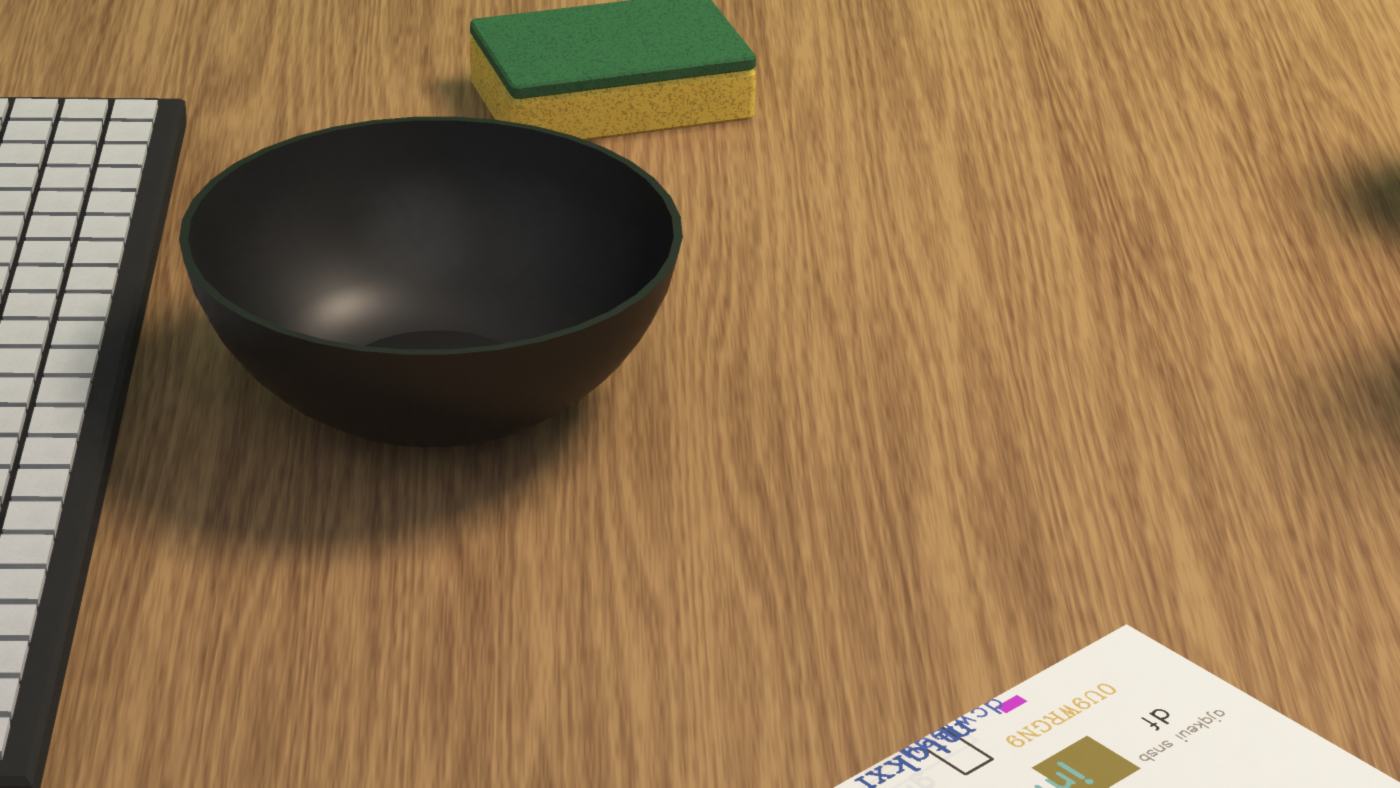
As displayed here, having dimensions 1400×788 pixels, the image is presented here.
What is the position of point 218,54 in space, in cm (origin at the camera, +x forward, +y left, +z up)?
(141.0, 19.5, 13.8)

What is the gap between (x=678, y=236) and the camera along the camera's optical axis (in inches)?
45.47

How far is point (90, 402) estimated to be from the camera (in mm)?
1149

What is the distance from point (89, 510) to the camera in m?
1.094

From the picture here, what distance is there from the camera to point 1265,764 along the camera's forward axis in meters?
1.016

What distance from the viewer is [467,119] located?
1226 mm

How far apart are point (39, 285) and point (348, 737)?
0.880ft

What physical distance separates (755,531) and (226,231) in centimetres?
21.6

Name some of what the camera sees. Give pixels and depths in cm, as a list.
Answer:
- bowl (431, 273): 122.7 cm

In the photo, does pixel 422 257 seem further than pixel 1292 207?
No

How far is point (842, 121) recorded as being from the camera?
1.371 meters

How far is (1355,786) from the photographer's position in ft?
3.307

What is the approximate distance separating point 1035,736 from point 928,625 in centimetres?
6.3

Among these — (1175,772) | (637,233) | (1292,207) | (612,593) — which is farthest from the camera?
(1292,207)

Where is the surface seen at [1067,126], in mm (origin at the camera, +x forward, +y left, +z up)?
(1372, -145, 106)

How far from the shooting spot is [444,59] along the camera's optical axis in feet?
4.630

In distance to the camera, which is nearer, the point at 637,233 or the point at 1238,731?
the point at 1238,731

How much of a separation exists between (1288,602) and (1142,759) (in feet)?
0.328
